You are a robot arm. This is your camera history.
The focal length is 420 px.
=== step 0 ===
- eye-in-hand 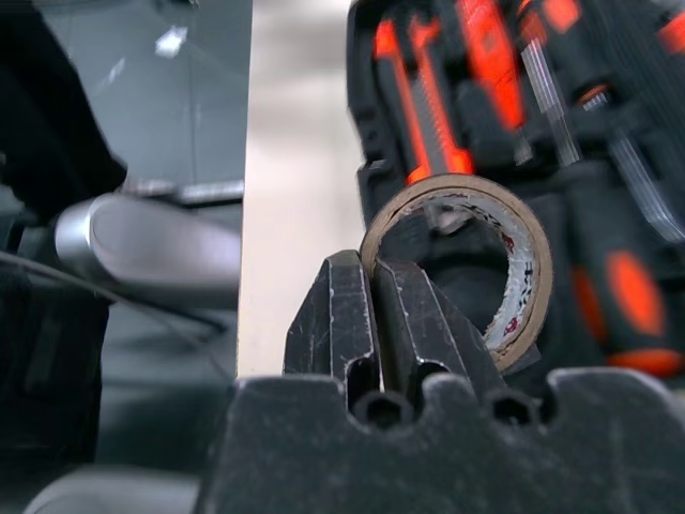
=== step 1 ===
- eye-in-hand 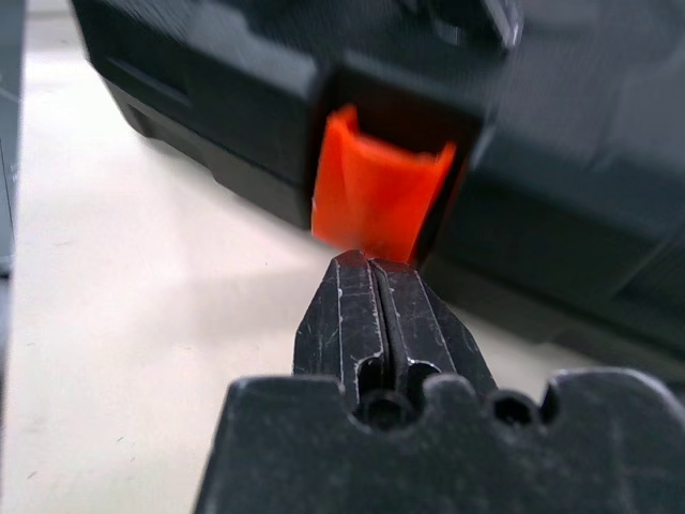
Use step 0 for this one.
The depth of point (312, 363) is 0.063 metres.
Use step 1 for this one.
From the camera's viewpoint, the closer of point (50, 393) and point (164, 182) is point (50, 393).
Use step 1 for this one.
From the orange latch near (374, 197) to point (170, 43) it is 0.060 metres.
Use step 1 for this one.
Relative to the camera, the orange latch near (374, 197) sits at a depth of 0.087 metres.
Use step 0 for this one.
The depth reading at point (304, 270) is 0.200 metres.
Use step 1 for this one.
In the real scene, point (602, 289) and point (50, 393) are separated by 0.125 metres, point to point.
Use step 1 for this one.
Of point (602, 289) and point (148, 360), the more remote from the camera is point (148, 360).
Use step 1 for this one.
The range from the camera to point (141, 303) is 0.116 metres.
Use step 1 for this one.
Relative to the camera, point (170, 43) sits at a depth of 0.097 metres.
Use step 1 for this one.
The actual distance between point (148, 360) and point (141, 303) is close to 0.017 metres.
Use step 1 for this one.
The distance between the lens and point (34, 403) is 0.100 metres.
